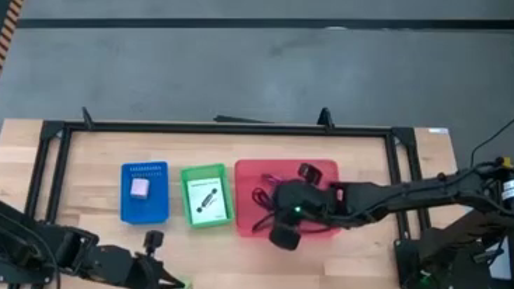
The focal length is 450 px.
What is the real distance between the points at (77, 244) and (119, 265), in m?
0.103
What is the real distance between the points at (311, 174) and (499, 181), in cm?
34.8
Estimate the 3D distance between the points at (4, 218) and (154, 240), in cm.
26.4
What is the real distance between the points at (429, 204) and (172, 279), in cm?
48.5
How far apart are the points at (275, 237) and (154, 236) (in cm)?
25.6
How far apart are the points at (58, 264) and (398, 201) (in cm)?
59.1
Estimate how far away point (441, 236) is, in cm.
89.0
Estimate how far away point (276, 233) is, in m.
0.941
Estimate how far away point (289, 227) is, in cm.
95.4
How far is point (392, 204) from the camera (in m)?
0.761
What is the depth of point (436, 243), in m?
0.901
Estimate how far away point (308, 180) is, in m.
0.954
